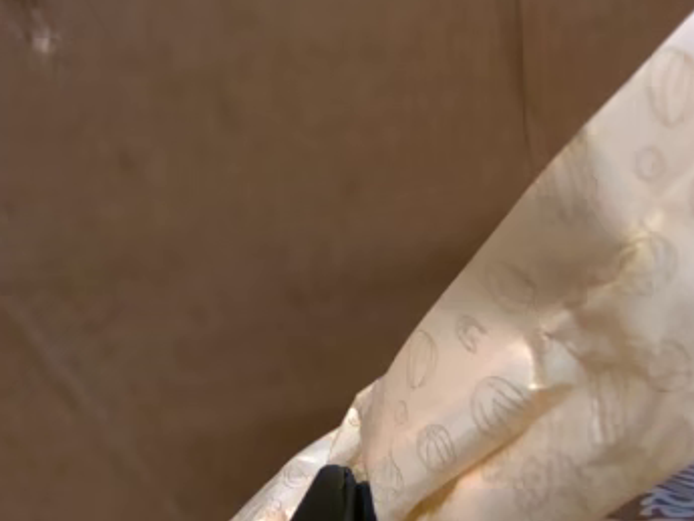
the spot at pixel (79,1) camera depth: 0.136 m
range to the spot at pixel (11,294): 0.178 m
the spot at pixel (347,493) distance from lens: 0.083 m
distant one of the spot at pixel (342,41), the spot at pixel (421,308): the spot at pixel (421,308)
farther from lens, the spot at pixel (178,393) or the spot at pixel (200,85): the spot at pixel (178,393)
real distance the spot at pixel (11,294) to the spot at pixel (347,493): 0.132 m
